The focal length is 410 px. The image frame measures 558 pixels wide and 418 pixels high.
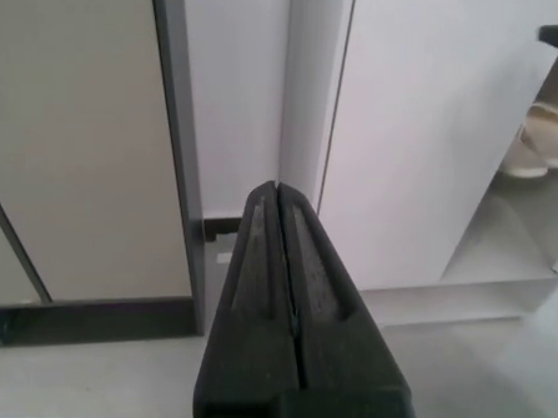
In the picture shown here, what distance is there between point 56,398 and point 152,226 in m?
0.349

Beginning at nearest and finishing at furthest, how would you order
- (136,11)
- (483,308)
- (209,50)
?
(136,11), (209,50), (483,308)

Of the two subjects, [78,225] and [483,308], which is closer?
[78,225]

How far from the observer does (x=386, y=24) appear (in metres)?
0.398

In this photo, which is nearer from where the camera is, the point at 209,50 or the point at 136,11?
the point at 136,11

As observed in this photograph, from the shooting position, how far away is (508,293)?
81.9 centimetres

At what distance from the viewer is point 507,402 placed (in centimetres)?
69.5

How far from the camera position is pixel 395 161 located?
1.684ft

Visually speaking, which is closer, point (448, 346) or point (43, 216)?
point (43, 216)

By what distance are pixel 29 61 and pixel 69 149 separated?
99mm

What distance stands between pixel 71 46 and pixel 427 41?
34.5cm

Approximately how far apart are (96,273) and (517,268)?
0.694 metres

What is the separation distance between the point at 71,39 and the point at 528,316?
0.891 m

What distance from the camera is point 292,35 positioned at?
1.942 feet

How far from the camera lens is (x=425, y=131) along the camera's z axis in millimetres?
489

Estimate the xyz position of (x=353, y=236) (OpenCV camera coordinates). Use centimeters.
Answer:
(10.5, 4.0, 59.2)

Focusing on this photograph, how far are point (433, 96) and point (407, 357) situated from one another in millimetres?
477

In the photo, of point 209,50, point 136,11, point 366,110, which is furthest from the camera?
point 209,50

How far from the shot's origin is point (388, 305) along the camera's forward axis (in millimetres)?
785

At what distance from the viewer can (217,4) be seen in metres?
0.583

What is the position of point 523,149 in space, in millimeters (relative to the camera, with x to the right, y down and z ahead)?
(363, -89, 635)

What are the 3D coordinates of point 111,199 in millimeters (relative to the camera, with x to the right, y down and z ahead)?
(-207, -12, 484)

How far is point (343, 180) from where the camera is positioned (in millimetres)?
521
